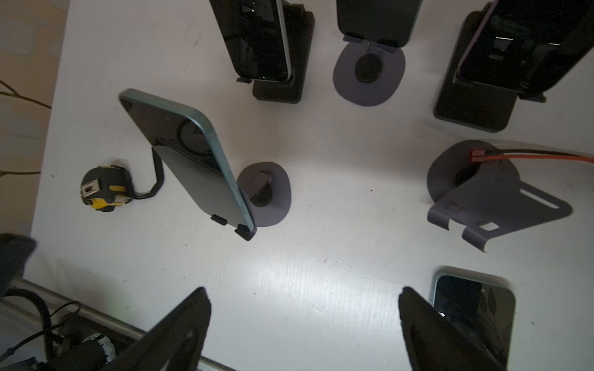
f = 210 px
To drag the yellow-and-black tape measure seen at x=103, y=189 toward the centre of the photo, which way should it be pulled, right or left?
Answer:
right
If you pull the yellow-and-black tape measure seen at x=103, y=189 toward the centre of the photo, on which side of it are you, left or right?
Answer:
right
